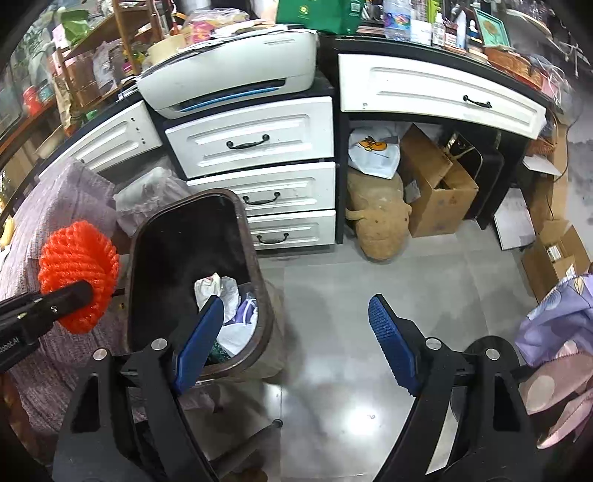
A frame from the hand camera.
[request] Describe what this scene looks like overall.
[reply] It is a cluttered room seen from above, with a shiny grey tiled floor and dark furniture with white drawers. A printer sits on top of the drawers, and a dark open bin with some rubbish in it stands in front of them. Cardboard boxes, cloths and other household things are scattered around the edges.
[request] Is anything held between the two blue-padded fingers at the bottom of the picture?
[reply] No, the fingers are open with nothing between them.
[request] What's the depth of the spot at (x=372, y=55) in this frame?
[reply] The z-distance from the camera to the spot at (x=372, y=55) is 13.6in.
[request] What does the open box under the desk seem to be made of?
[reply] Brown cardboard
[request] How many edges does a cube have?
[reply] 12 edges
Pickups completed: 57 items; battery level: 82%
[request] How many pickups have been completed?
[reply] 57 items
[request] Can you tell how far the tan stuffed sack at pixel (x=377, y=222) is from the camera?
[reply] The distance between the lens and the tan stuffed sack at pixel (x=377, y=222) is 28.3in.
